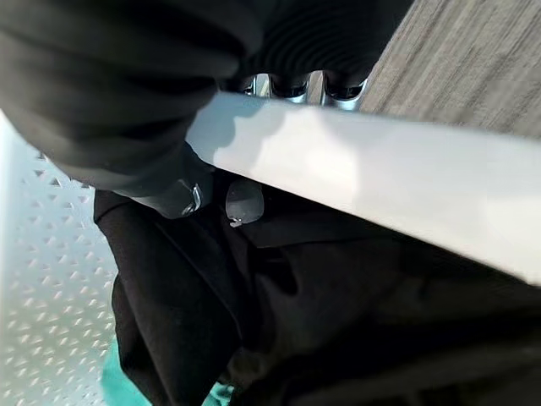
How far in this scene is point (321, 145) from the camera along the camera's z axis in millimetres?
70

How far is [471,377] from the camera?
9.3 centimetres

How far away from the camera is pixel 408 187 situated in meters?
0.061

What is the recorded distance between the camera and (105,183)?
74mm

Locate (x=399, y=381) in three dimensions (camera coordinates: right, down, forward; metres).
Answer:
(0.053, 0.062, 0.100)

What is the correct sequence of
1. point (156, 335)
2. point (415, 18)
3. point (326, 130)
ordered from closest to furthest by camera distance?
point (326, 130) < point (156, 335) < point (415, 18)

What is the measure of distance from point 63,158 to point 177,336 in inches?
3.12

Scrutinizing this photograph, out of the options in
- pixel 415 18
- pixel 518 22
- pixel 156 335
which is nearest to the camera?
pixel 156 335

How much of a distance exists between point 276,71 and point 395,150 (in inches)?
1.40

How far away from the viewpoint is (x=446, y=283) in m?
0.100

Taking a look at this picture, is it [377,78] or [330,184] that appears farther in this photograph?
[377,78]

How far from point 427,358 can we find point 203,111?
4.67 inches

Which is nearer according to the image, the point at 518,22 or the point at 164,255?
the point at 164,255

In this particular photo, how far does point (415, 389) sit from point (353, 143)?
0.310 feet

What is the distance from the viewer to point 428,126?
6.1cm

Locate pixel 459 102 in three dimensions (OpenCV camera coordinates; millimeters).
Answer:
(452, -254, 599)

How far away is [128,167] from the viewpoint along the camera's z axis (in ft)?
0.226

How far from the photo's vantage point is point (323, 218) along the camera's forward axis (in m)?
0.116

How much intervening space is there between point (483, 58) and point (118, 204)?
2.548ft

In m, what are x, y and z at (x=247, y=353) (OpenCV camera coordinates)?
(-0.005, 0.066, 0.130)

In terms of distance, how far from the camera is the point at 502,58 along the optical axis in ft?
1.771

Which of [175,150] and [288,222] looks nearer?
[175,150]

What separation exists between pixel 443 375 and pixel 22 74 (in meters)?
0.145
